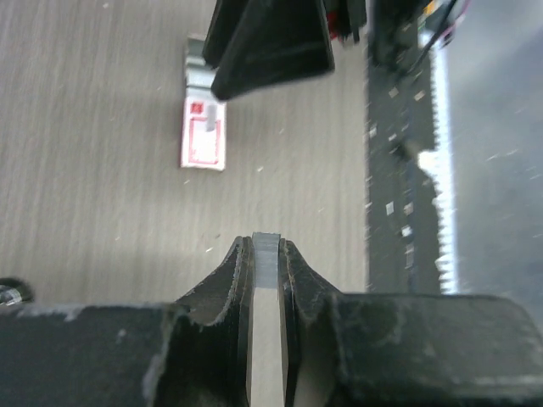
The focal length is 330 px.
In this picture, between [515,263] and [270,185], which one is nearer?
[270,185]

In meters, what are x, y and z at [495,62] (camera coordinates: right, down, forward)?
(0.341, -0.219, 0.503)

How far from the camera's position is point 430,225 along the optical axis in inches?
15.84

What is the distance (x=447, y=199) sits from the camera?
421 mm

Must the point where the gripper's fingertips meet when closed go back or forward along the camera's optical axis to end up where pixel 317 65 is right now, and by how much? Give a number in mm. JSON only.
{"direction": "forward", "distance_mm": 60}

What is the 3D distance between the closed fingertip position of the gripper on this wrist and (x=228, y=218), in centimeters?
17.2

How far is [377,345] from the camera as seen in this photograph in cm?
3.2

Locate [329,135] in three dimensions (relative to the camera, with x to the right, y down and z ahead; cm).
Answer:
(6.4, -7.9, 37.4)

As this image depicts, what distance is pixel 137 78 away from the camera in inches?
12.14

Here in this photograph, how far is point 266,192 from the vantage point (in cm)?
33.6

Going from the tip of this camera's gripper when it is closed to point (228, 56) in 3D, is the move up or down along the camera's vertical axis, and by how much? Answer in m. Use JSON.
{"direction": "up", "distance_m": 0.109}

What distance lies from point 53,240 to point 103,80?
0.15 m

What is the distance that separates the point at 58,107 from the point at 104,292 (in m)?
0.16

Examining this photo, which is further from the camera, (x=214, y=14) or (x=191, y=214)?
(x=191, y=214)

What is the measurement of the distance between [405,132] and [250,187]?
0.713 feet

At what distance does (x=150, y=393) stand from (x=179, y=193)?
0.29 m

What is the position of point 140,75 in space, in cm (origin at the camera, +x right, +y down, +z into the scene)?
(-12.3, -12.1, 30.9)

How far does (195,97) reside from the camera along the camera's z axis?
315 millimetres

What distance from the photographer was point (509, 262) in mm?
445

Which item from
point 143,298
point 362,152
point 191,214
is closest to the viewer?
point 143,298

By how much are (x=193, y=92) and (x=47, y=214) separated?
0.16 metres

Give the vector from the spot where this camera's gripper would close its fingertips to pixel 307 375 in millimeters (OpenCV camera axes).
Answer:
(10, 13, -89)

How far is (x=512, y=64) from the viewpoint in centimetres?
51.5

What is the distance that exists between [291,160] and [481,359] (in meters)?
0.33

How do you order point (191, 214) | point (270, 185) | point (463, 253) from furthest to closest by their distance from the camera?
point (463, 253), point (270, 185), point (191, 214)

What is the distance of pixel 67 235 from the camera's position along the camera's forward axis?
0.27m
